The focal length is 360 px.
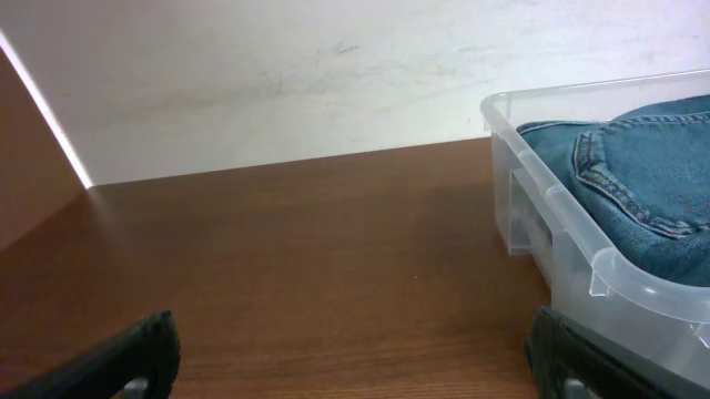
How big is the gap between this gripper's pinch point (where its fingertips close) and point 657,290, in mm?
123

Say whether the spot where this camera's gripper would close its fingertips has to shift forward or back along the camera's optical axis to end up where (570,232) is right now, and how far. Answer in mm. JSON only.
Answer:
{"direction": "forward", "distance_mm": 82}

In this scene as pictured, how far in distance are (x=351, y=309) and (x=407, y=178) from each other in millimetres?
247

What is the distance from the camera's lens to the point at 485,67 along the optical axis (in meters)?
0.56

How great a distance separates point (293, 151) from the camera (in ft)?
2.06

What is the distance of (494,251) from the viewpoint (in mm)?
366

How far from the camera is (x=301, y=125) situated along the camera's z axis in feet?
1.99

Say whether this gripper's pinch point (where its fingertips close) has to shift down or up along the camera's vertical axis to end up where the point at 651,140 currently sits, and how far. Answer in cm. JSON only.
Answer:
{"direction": "up", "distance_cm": 7.7}

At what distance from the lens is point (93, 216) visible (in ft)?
1.85

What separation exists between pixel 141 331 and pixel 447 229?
0.36 metres

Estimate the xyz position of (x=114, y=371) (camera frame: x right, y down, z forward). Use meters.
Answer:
(-0.048, 0.034, 0.070)

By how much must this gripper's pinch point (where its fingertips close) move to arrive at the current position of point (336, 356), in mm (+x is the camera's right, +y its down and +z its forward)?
(-15, 91, 193)

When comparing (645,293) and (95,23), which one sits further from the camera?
(95,23)

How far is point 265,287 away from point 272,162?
318mm

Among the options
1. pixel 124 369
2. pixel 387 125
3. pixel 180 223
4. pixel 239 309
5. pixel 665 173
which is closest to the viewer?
pixel 124 369

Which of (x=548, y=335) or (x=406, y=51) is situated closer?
(x=548, y=335)

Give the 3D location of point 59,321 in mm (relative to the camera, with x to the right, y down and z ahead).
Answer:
(-307, 125, 368)

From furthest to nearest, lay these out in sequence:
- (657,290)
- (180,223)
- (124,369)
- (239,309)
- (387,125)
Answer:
1. (387,125)
2. (180,223)
3. (239,309)
4. (657,290)
5. (124,369)

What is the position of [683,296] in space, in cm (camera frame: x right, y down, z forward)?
(12.1, 3.6, 13.2)

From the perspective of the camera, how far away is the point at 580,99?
0.35 m

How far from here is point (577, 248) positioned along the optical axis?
184mm

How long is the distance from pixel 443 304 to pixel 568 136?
0.567 ft

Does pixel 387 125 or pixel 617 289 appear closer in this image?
pixel 617 289

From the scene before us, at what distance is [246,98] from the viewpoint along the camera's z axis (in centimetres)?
58.4

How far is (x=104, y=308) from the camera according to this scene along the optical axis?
0.38 m

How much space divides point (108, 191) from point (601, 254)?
2.425 ft

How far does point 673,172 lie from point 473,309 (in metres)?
0.17
